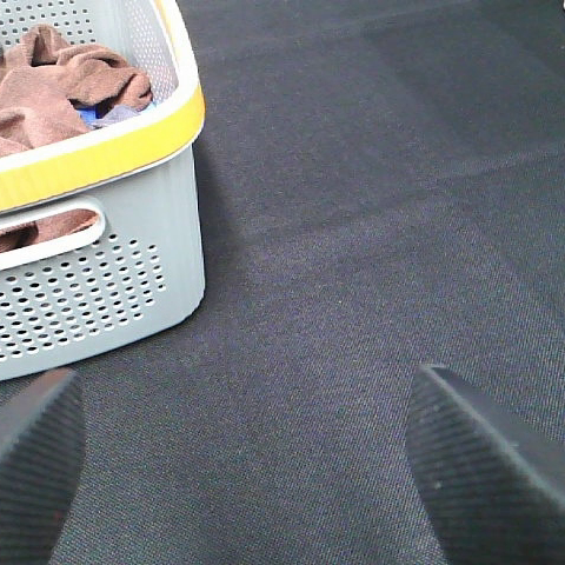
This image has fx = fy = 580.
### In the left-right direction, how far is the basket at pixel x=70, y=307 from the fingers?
Left by 10.5 centimeters.

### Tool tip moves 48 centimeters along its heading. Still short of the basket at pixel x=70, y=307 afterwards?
No.

